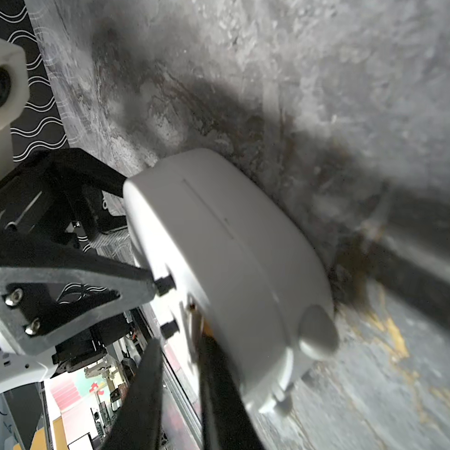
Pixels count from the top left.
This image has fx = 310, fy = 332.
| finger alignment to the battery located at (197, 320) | Right by 0 cm / up by 1 cm |
